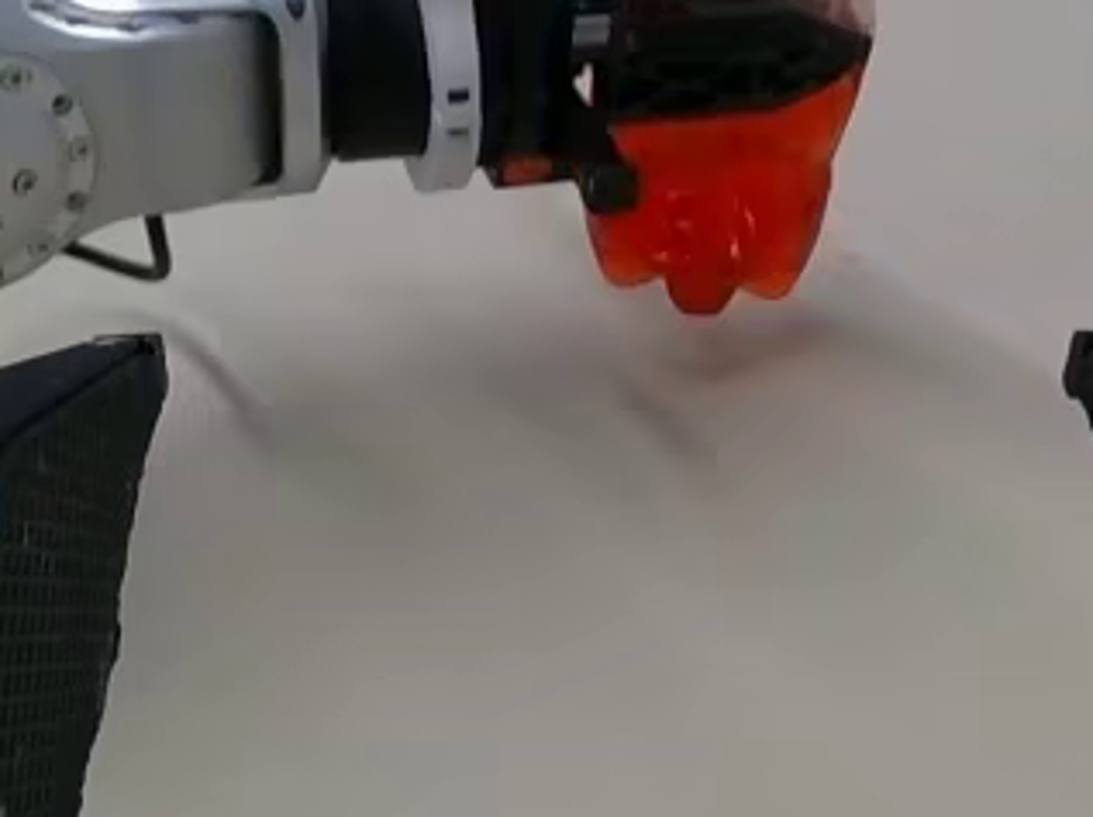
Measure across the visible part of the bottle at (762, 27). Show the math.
Actual span ≈ 6.3 cm
Opposite edges: (622, 2), (870, 47)
Span in pixels = √((870 − 622)² + (47 − 2)²) = 252 px
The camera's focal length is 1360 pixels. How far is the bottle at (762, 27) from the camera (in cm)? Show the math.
Depth = focal length × actual span / span in pixels = 1360 × 6.3 / 252 = 34.0 cm
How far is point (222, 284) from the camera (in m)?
0.420
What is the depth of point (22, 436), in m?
0.077
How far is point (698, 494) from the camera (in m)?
0.336
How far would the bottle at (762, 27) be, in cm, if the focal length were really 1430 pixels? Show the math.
Depth = focal length × actual span / span in pixels = 1430 × 6.3 / 252 = 35.8 cm
